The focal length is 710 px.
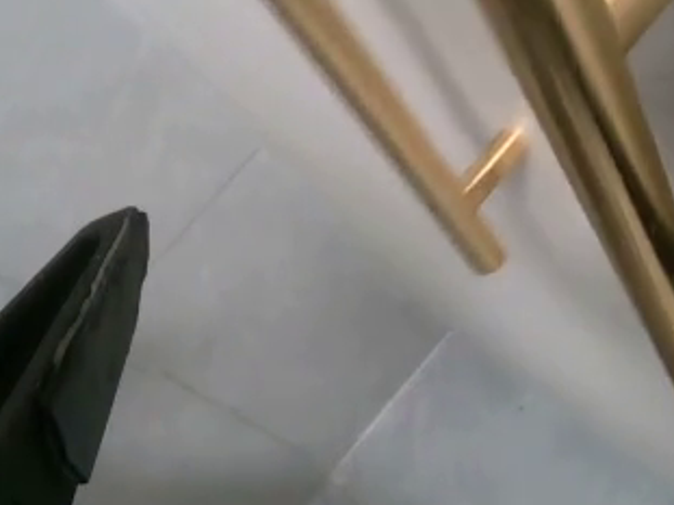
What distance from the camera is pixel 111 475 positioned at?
2.320 ft

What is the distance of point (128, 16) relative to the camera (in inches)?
21.19

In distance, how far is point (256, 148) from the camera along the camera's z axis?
0.64 m

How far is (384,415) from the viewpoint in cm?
86.4

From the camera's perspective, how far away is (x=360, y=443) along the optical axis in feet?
2.84

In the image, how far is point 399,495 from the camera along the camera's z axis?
804 mm

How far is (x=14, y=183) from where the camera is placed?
548 millimetres

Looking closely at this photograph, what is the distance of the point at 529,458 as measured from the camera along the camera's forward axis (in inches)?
29.07
